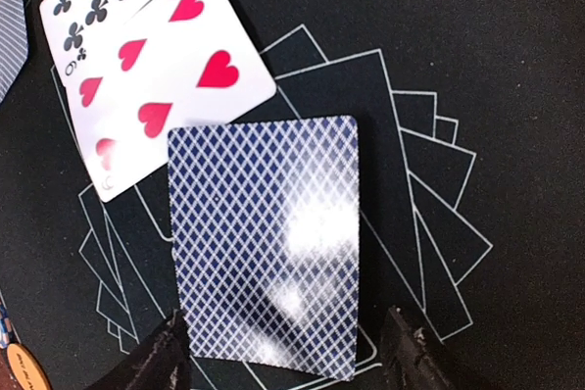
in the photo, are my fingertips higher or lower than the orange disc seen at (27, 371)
Higher.
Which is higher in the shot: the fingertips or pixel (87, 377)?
The fingertips.
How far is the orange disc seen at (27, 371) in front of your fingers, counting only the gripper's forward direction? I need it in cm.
1.0 centimetres.
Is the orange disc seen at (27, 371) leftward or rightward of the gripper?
Left!
